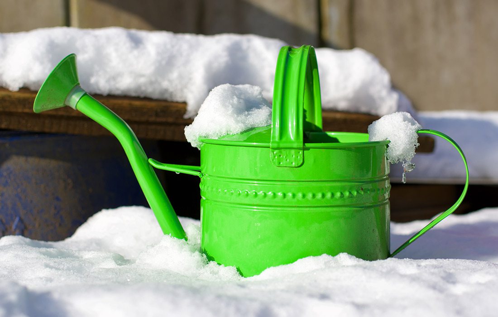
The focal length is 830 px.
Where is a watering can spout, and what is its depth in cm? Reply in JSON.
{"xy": [100, 113], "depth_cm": 81.7}
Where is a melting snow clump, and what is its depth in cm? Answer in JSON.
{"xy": [229, 112], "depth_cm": 78.5}
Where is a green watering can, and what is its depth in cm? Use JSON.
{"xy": [270, 177], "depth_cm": 74.4}
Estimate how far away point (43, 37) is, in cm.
102.3
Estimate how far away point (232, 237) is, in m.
0.77
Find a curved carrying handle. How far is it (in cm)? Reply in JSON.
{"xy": [449, 209], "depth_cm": 78.0}
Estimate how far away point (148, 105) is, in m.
1.05
